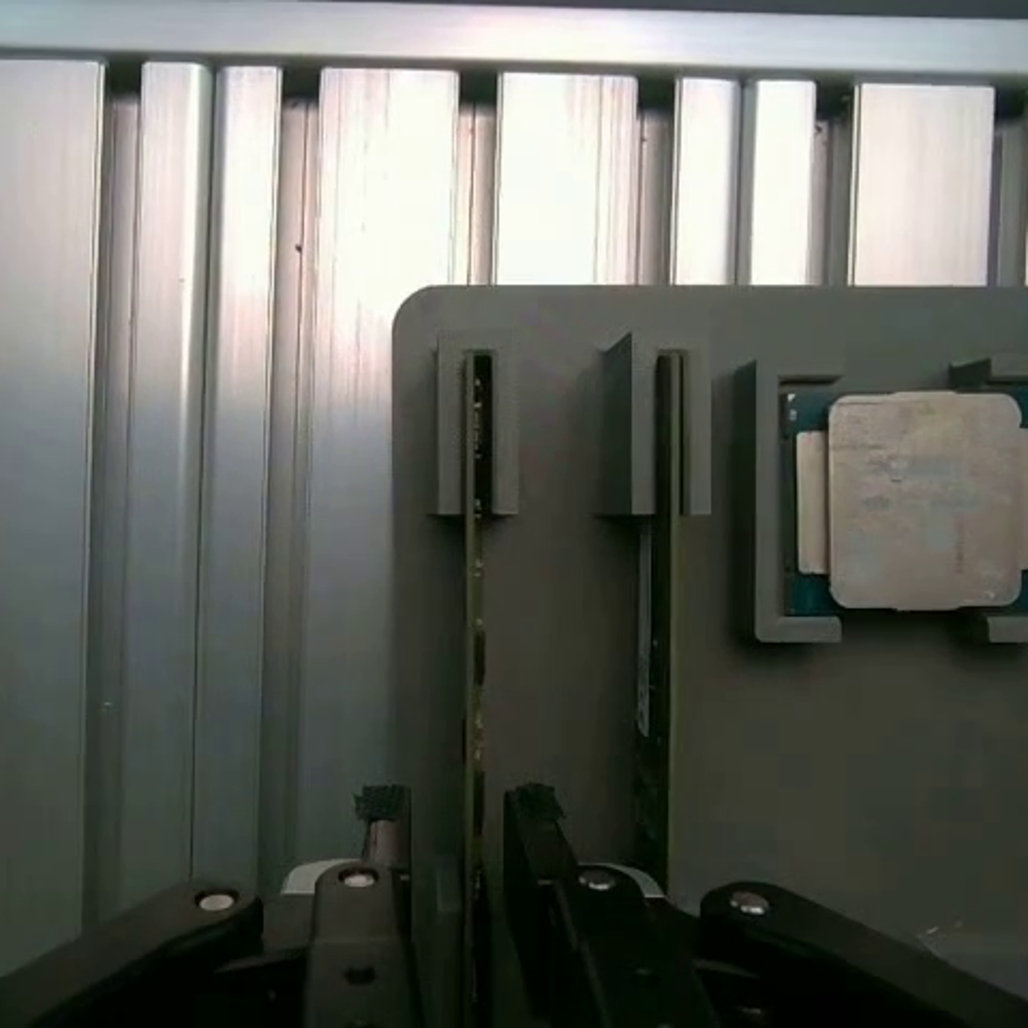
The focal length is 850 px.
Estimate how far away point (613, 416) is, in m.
0.17
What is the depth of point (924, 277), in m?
0.18
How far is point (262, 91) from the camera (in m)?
0.19
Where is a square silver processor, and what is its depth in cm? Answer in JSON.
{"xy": [930, 493], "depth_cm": 16.6}
